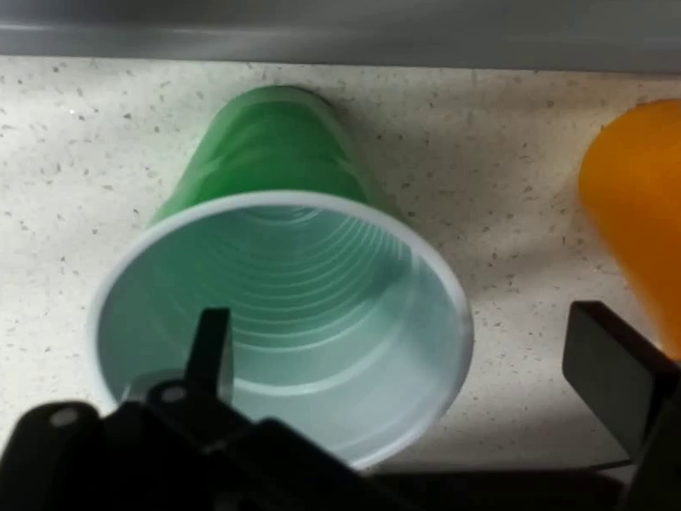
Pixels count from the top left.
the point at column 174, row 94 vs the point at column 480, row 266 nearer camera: point at column 174, row 94
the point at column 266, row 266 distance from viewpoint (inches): 8.7
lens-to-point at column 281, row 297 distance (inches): 8.4
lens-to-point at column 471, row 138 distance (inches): 9.9
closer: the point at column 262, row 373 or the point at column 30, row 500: point at column 30, row 500
